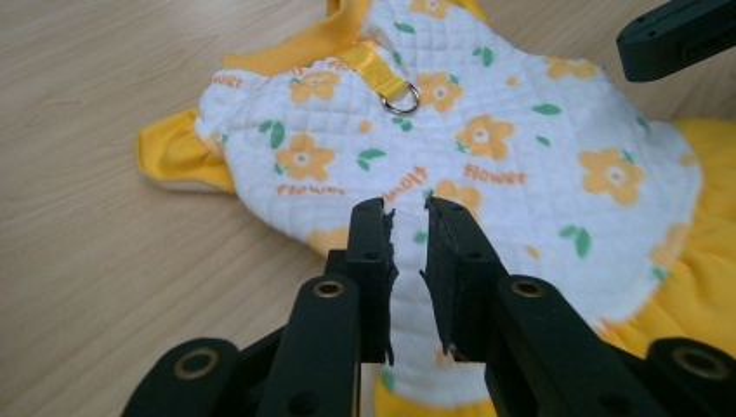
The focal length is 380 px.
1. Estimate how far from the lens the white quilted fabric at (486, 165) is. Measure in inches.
7.3 in
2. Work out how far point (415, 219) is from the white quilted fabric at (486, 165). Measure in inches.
1.9 in
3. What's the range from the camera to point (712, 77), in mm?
236 mm
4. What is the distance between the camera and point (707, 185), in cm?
16.7 cm
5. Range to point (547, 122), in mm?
195 mm
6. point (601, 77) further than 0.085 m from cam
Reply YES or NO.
YES
